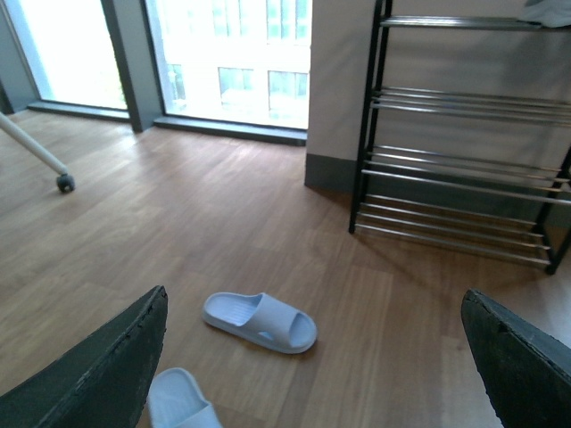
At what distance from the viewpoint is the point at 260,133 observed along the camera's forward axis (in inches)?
61.30

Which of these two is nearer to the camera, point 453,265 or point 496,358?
point 496,358

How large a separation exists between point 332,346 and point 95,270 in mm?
592

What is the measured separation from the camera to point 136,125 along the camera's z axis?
5.493 feet

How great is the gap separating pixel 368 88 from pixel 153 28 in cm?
122.2

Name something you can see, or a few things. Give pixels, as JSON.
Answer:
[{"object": "rack", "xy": [464, 162]}]

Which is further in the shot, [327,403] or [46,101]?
[46,101]

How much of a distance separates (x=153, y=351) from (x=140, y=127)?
1.772m

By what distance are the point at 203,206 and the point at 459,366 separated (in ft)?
2.598

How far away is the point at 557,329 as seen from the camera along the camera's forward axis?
2.307 feet

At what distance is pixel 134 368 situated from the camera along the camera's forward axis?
0.079 metres

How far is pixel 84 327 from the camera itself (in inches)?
28.46

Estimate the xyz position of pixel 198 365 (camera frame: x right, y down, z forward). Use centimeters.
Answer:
(-16.1, 27.2, 65.3)

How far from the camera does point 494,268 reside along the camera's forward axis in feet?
2.820

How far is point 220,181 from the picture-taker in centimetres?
123.5

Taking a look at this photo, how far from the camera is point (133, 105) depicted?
5.348 feet

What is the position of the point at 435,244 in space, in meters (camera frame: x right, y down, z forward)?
(0.398, 0.071, 0.939)

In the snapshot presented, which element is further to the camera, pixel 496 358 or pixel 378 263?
pixel 378 263
